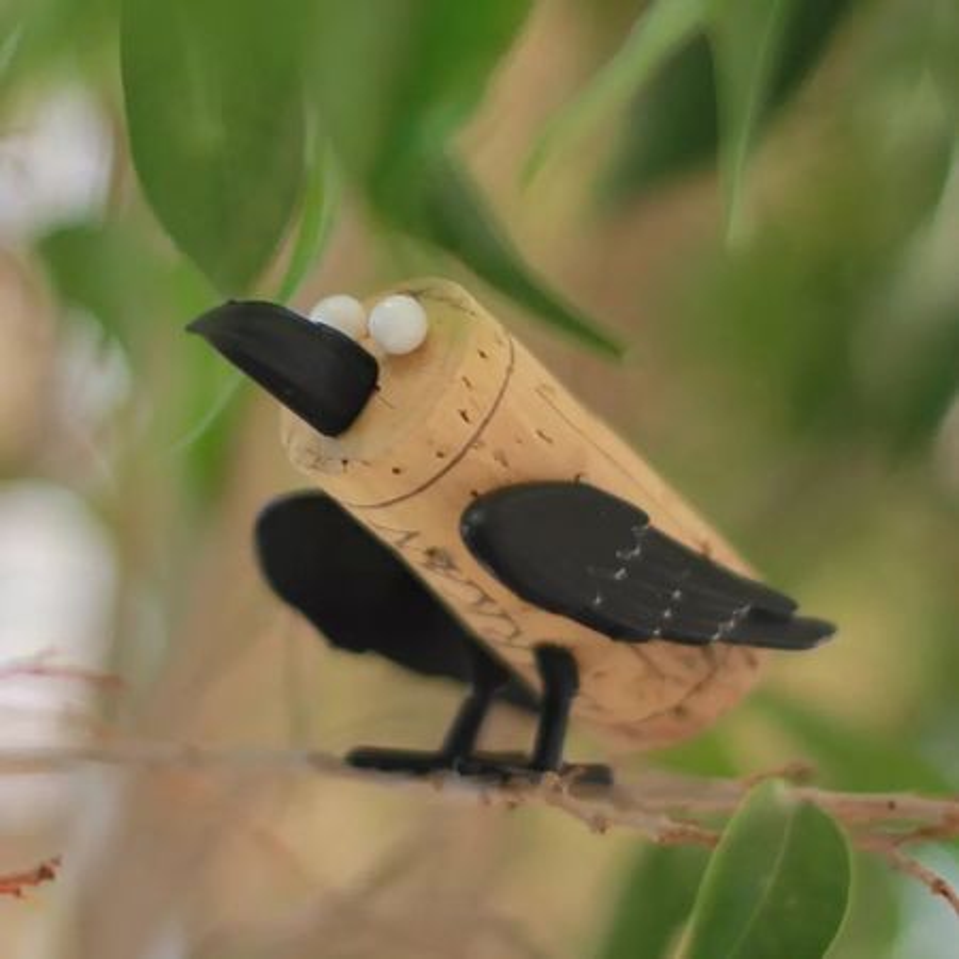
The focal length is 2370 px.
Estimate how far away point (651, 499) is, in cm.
21.6
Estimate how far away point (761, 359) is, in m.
0.29
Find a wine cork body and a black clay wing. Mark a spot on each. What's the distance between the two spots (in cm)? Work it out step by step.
Wine cork body: pixel (493, 448), depth ≈ 20.1 cm
Black clay wing: pixel (625, 572), depth ≈ 20.6 cm
Difference across the image ≈ 1.6 cm
Depth difference = 20.6 - 20.1 = 0.5 cm
Straight-line distance = sqrt(difference across the image^2 + depth difference^2) = sqrt(1.6^2 + 0.5^2) = 1.7 cm
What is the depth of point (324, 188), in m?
0.21
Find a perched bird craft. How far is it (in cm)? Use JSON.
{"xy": [491, 529], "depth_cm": 19.6}
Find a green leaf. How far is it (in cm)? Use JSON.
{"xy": [491, 250], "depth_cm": 21.6}
